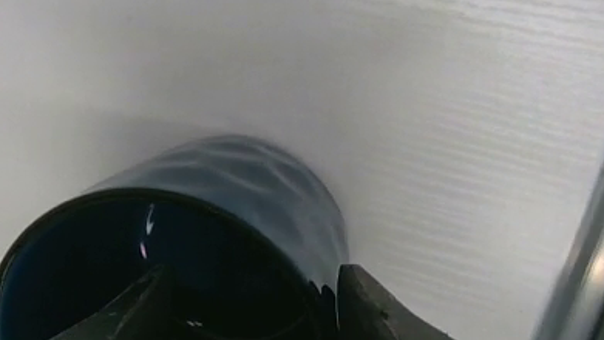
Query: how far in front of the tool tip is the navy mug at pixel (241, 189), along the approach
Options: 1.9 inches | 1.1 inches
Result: 1.1 inches
